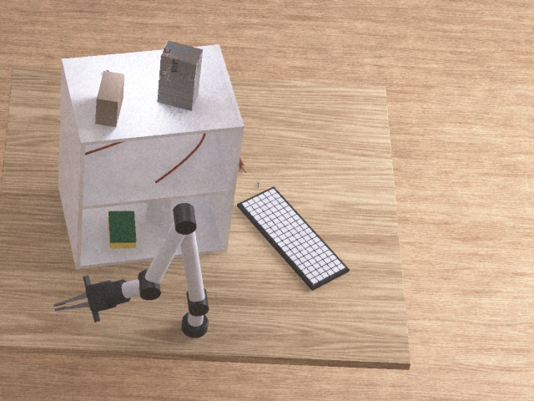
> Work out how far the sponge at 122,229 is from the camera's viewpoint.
504 centimetres
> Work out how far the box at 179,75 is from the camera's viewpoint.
463 centimetres
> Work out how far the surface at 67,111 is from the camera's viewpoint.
480 centimetres
